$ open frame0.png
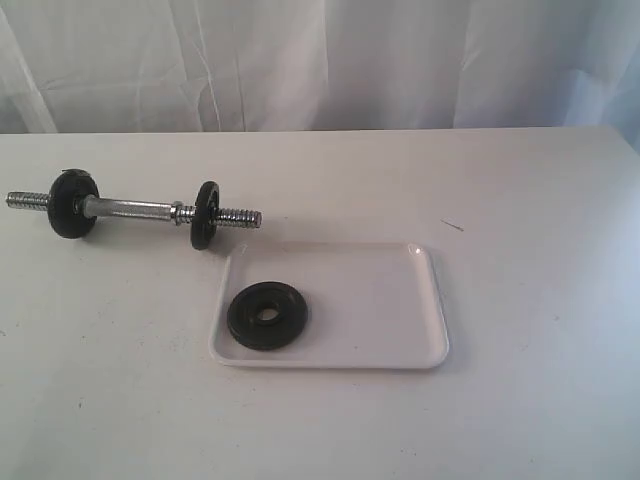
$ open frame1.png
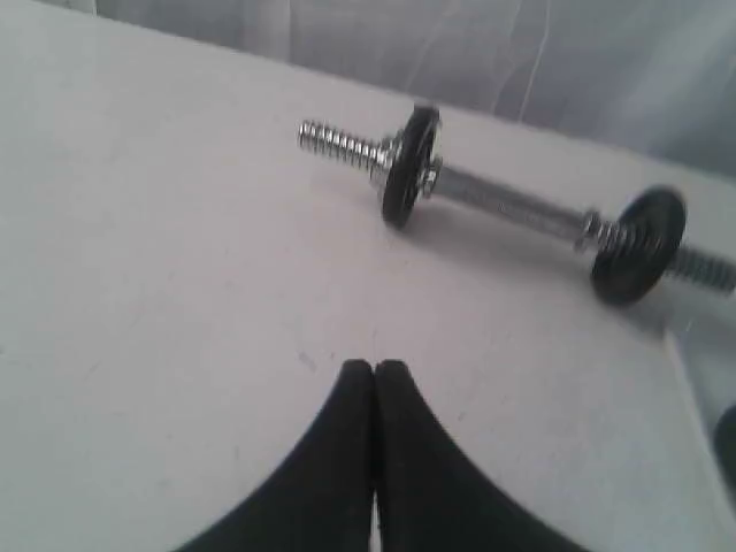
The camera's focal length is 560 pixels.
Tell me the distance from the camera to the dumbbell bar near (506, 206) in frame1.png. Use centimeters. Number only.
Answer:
41.3
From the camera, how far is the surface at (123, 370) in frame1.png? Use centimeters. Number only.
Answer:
28.7
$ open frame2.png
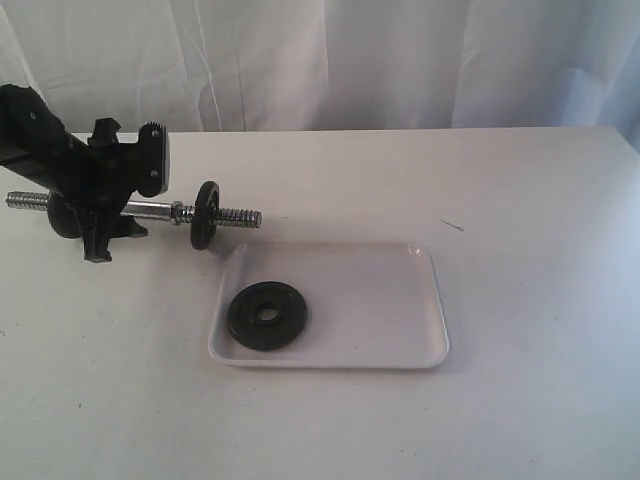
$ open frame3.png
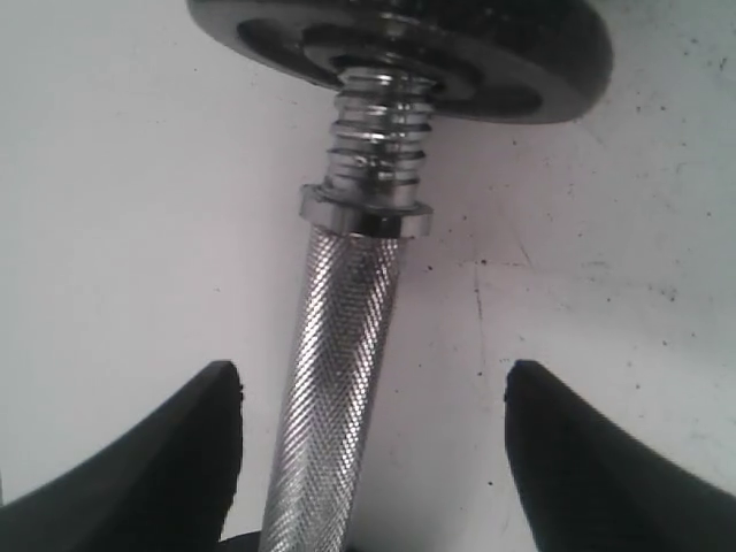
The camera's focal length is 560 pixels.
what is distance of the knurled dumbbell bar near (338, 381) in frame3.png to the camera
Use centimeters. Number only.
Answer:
13.0
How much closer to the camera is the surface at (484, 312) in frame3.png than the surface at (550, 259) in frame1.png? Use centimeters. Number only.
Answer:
28.6
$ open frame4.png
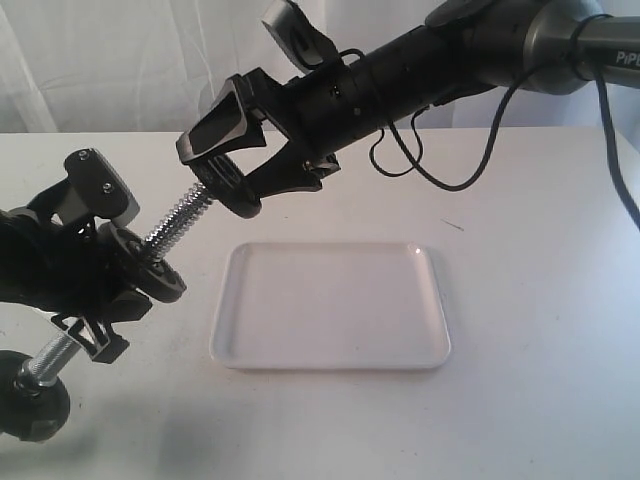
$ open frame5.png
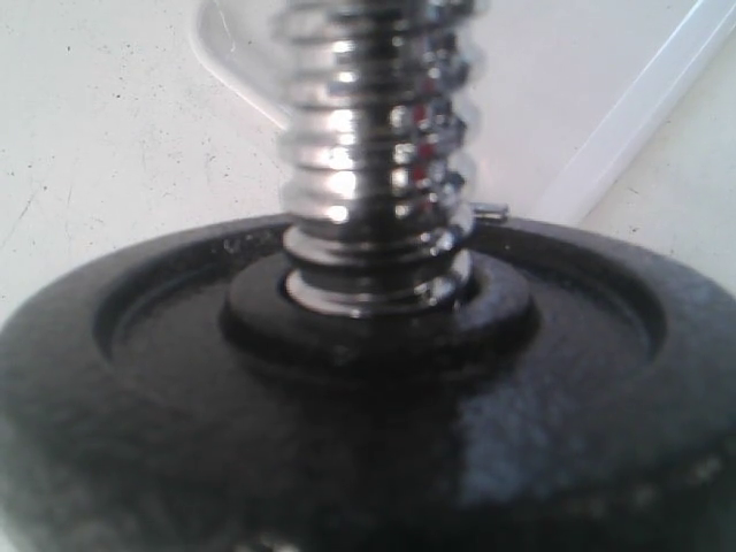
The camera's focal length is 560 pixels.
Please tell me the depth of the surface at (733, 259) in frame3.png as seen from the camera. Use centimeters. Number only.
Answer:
13.7
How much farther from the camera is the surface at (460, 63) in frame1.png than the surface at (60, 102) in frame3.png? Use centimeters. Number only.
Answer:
41.2
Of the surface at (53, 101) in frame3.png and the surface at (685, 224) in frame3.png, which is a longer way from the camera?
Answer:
surface at (53, 101) in frame3.png
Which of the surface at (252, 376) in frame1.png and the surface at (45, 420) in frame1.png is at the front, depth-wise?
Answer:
surface at (45, 420) in frame1.png
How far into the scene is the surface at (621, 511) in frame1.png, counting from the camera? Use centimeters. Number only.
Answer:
29.2
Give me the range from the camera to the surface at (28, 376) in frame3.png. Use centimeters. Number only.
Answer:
33.5
